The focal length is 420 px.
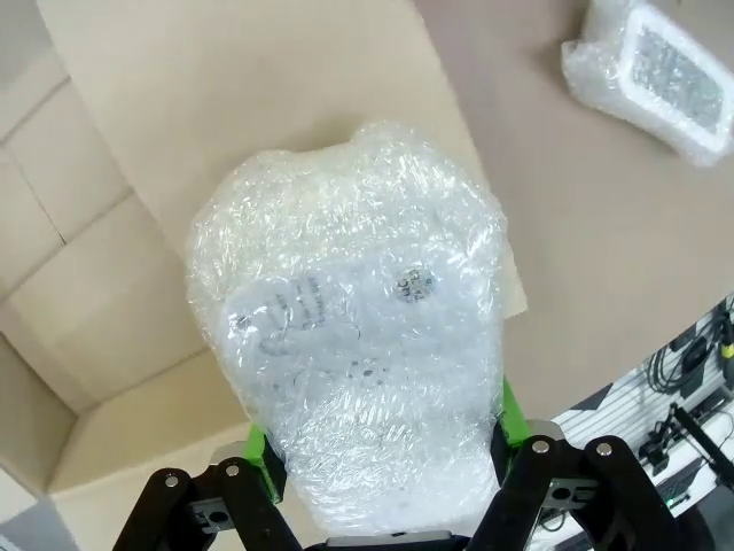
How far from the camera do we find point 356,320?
0.099 meters

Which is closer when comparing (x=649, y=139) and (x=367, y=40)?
(x=367, y=40)

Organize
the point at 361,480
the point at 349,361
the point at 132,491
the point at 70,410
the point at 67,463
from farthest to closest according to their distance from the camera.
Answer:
the point at 70,410 → the point at 67,463 → the point at 132,491 → the point at 361,480 → the point at 349,361

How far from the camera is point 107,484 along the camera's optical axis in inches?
8.79

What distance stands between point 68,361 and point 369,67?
33.1 centimetres

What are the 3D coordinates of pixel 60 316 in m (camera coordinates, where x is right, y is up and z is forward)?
(-0.243, -0.029, 0.265)

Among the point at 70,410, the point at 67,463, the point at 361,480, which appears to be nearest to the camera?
the point at 361,480

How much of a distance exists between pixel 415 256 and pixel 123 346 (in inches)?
11.25

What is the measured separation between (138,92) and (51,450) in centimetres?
31.9

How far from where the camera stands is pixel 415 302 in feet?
0.320

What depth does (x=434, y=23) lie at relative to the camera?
21.9 cm

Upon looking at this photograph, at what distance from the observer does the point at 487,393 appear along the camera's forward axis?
0.114 m

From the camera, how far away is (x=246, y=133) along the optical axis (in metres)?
0.135

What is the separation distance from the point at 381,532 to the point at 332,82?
166 mm

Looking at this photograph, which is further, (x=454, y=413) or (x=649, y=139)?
(x=649, y=139)

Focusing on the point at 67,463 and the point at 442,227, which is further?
the point at 67,463

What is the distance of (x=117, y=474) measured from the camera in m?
0.222

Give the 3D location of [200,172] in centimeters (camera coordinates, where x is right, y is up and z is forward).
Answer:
(-6.1, 3.9, 14.0)

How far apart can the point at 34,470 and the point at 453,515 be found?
325mm

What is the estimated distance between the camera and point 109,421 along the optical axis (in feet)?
0.913

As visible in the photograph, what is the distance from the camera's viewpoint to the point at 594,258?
31.4cm

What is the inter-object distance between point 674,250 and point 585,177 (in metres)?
0.150

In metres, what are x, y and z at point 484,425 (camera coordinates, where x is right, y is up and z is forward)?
(0.037, -0.045, 0.120)
